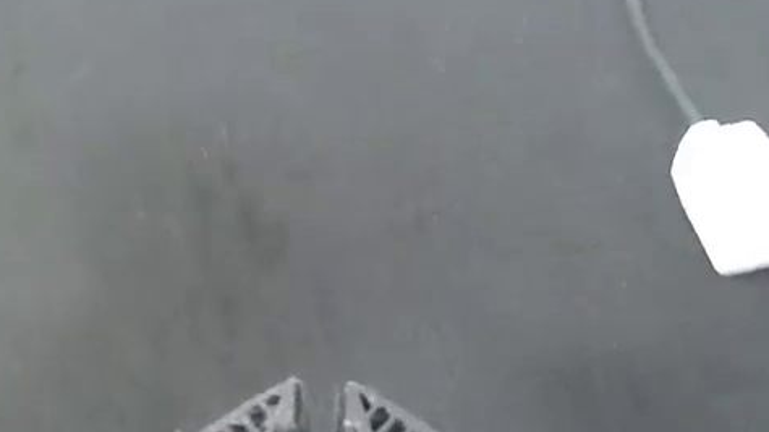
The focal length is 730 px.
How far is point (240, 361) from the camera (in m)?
0.249
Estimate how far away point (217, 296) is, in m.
0.264
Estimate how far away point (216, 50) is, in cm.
32.7
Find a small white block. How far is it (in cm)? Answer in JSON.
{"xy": [743, 196], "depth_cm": 24.3}
